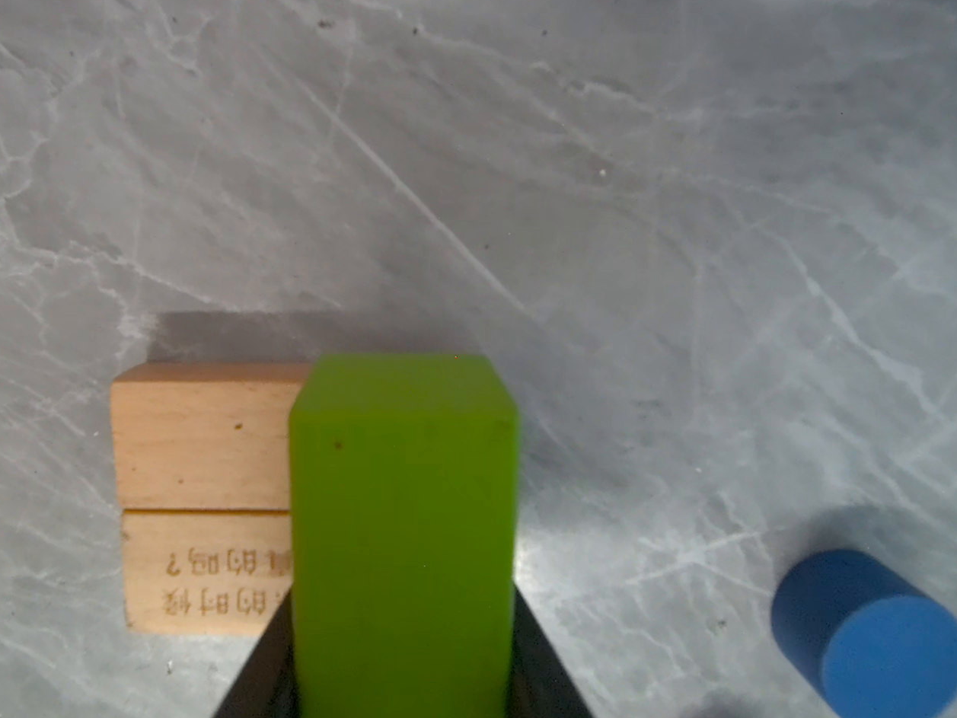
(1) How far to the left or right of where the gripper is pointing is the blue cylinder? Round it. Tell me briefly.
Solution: From here, 4 in right.
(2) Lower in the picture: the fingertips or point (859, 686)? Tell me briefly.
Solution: In the picture, point (859, 686) appears lower than the fingertips.
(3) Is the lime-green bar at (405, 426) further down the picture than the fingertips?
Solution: No.
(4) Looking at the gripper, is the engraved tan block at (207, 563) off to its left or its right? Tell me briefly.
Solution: Going by the photo, left.
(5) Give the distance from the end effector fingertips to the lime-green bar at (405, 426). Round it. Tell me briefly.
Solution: It's 2 in.
